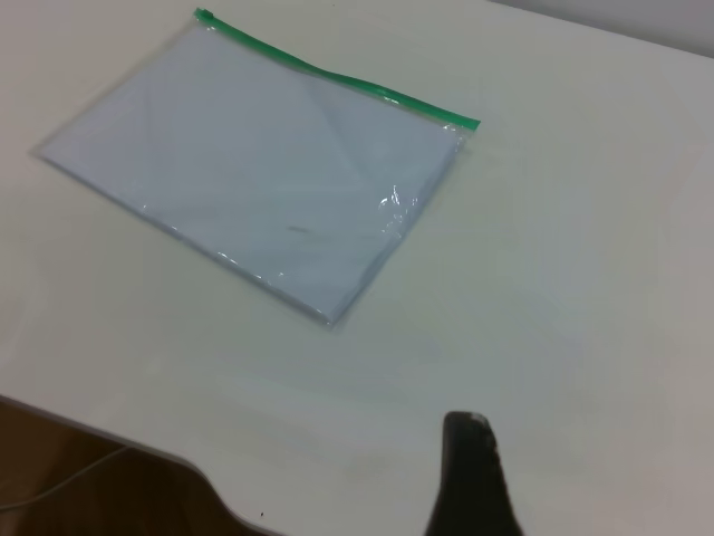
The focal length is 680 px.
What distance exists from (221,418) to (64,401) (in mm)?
111

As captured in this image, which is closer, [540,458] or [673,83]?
[540,458]

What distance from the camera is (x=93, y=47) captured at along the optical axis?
2.200ft

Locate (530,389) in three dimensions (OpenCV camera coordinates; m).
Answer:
(0.130, 0.084, 0.494)

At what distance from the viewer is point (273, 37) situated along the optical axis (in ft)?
2.247

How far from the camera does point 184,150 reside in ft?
1.981

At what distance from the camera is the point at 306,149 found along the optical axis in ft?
1.997

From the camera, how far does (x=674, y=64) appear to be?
68.2 centimetres

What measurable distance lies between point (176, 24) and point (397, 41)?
22.4cm

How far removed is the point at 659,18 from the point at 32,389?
66.7 cm

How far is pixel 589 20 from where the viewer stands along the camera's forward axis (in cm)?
72.1

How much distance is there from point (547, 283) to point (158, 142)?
1.168ft

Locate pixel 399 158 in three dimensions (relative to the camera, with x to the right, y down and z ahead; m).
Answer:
(0.044, -0.104, 0.606)

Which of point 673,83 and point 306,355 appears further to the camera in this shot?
point 673,83

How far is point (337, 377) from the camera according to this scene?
49.4 cm

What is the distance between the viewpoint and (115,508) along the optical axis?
3.686 feet

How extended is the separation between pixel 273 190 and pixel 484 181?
0.603 feet

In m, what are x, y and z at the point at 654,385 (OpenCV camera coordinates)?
(0.221, 0.082, 0.498)

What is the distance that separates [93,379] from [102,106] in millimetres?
270

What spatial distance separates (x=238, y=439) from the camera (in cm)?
46.8
